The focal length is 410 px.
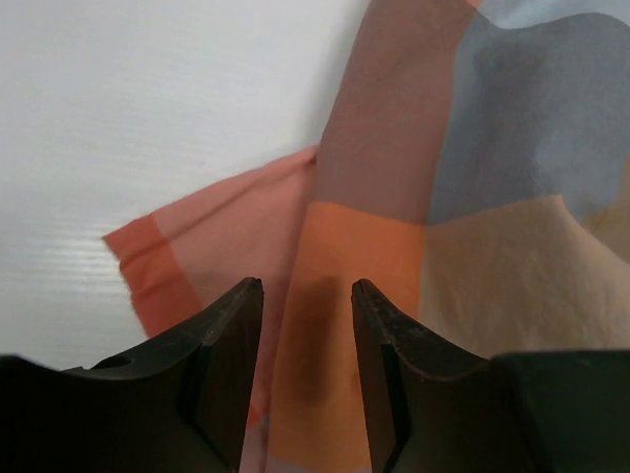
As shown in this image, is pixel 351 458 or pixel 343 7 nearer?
pixel 351 458

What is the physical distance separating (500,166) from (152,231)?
13.5 centimetres

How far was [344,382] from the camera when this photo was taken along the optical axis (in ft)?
0.51

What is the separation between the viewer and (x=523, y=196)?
0.466ft

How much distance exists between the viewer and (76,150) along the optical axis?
0.16 meters

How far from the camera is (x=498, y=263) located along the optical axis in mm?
146

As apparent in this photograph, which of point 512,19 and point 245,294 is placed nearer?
point 245,294

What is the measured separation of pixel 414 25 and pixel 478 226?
91 mm

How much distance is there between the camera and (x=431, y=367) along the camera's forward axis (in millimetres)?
69

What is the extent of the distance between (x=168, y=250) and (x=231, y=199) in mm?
32

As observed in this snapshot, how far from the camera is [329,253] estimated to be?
0.16m

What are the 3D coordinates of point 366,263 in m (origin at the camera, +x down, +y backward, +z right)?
(0.011, -0.164, 0.021)

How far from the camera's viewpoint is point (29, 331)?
0.512ft

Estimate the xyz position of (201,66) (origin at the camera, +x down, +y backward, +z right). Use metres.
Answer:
(-0.071, -0.172, -0.048)

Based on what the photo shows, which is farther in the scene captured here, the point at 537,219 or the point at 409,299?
the point at 409,299

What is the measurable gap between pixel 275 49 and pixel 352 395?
0.484 feet

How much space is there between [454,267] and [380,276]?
0.03m

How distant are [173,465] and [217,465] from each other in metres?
0.02

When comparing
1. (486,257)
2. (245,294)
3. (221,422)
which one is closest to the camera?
(221,422)

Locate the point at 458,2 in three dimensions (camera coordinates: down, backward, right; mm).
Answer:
(-103, -178, 64)

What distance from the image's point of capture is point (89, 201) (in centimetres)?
16.1

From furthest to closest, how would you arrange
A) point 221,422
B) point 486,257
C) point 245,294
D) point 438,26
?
point 438,26 > point 486,257 > point 245,294 > point 221,422

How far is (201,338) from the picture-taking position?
91mm
